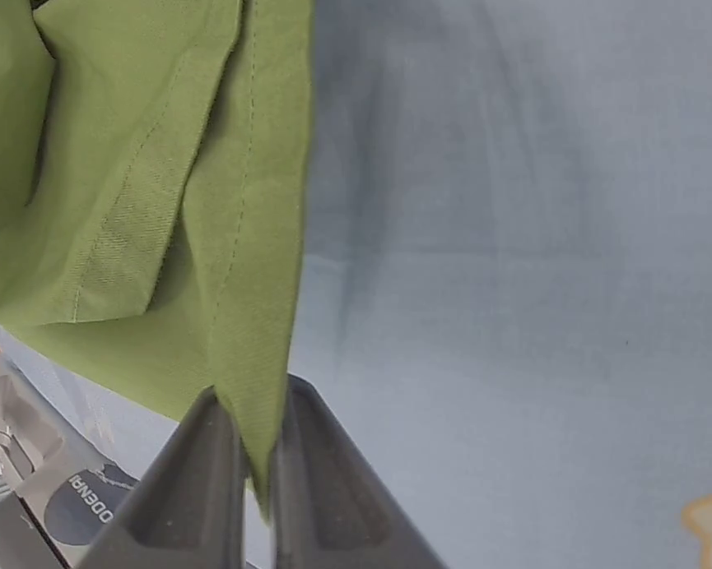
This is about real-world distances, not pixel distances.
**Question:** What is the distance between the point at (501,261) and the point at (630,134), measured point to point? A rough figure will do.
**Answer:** 0.04 m

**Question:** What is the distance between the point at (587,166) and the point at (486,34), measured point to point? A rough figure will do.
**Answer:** 0.04 m

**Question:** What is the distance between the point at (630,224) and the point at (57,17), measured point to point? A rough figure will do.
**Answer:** 0.22 m

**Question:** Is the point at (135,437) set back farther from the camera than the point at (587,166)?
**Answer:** yes

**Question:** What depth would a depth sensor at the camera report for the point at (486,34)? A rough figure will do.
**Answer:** 0.09 m

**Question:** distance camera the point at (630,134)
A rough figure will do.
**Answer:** 0.08 m

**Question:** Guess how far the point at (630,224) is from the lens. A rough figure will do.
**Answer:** 0.09 m

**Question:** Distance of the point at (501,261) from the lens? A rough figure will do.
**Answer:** 0.11 m

